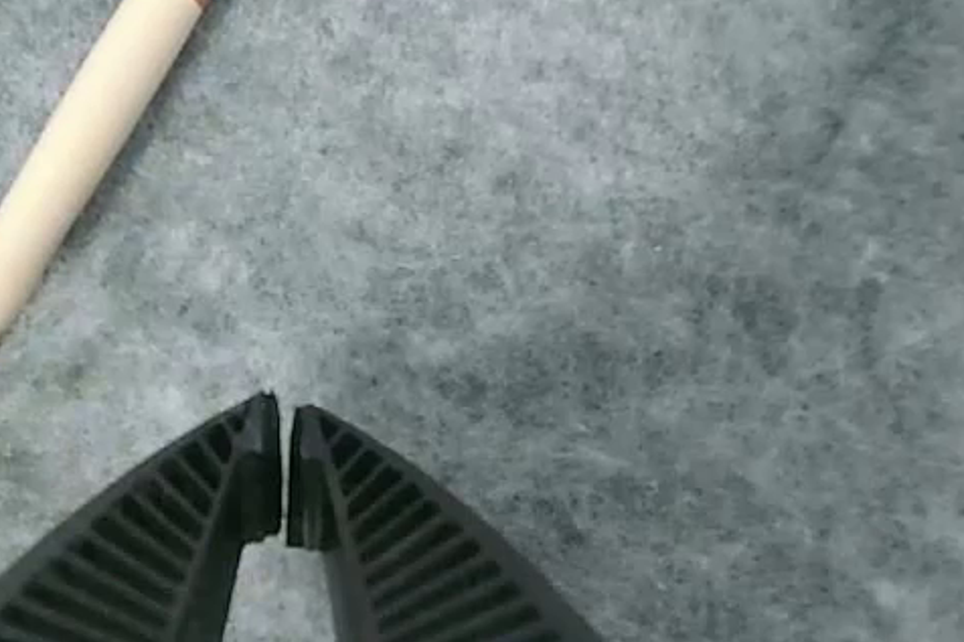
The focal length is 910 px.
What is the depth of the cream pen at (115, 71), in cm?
13.8
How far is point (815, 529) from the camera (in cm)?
13.7
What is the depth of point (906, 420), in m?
0.137
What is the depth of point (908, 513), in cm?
13.5
